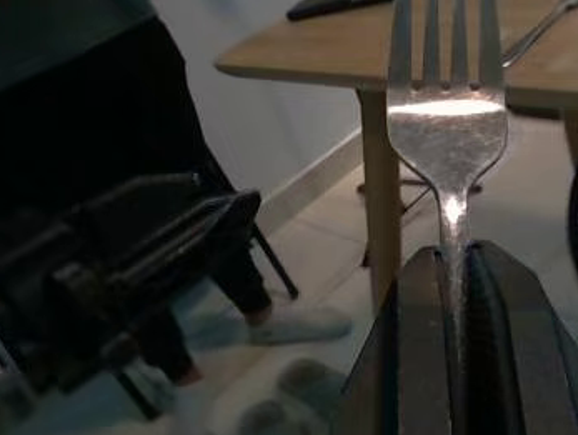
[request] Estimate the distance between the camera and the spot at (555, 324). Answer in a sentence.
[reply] Seen from the camera, the spot at (555, 324) lies at a depth of 79 mm.
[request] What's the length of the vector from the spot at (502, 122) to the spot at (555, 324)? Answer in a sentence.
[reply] Going straight from the spot at (502, 122) to the spot at (555, 324) covers 50 mm.
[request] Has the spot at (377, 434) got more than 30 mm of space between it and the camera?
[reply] Yes.
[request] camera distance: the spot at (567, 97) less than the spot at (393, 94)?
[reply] No.
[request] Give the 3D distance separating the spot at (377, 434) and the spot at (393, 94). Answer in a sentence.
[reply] The straight-line distance between the spot at (377, 434) and the spot at (393, 94) is 74 mm.
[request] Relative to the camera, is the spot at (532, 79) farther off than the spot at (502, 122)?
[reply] Yes.
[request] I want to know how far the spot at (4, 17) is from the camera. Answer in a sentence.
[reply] The distance from the camera to the spot at (4, 17) comes out to 976 mm.
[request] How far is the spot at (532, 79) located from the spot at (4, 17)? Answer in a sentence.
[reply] A string stretched from the spot at (532, 79) to the spot at (4, 17) would measure 788 mm.
